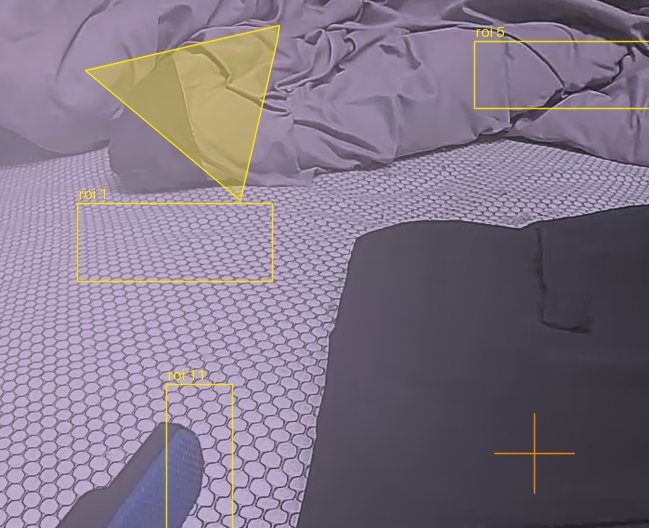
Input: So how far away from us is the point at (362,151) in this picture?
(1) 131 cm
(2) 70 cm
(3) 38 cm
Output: (2)
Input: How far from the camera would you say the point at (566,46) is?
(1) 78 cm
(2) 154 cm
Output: (1)
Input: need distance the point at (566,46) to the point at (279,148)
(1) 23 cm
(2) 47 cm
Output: (2)
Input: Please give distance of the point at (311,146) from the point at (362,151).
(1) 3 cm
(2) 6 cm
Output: (2)
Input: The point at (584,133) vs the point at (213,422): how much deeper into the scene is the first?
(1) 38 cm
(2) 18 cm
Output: (1)
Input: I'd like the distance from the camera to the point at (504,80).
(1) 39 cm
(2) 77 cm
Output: (2)
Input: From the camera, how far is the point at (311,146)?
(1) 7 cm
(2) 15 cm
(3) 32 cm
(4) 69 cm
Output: (4)
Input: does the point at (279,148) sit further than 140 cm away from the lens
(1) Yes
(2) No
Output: (2)
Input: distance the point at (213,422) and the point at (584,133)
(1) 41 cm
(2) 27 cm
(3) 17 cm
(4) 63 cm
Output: (4)
